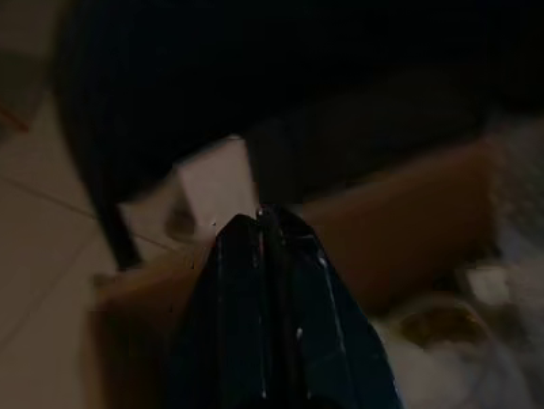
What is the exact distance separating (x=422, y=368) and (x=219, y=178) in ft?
1.707

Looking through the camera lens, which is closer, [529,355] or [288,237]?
[288,237]

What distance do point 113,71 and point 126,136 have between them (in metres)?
0.051

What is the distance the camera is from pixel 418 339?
1.240 ft

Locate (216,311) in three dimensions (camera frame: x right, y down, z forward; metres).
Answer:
(-0.008, 0.014, 0.076)

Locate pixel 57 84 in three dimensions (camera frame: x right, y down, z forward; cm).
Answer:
(-15.8, -8.8, 39.3)

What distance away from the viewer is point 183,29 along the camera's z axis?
1.317ft

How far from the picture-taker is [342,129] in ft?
2.668

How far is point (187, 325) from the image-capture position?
7.7cm

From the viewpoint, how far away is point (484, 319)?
36.6 cm

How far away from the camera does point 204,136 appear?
440mm

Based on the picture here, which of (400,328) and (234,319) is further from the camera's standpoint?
(400,328)

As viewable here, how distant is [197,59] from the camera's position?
0.413 metres

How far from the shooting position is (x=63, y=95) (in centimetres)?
39.4

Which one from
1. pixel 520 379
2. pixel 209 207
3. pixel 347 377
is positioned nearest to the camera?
pixel 347 377

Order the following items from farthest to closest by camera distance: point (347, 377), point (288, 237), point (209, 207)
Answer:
point (209, 207) → point (288, 237) → point (347, 377)

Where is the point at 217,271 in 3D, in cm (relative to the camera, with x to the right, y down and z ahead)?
(-0.8, 1.0, 8.5)

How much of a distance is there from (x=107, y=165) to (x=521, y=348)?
0.987 ft

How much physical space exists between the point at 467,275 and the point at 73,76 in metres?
0.307

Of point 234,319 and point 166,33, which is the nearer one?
point 234,319

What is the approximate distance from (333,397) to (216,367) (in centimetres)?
1.4

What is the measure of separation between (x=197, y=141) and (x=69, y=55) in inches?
4.65

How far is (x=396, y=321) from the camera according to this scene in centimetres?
39.8
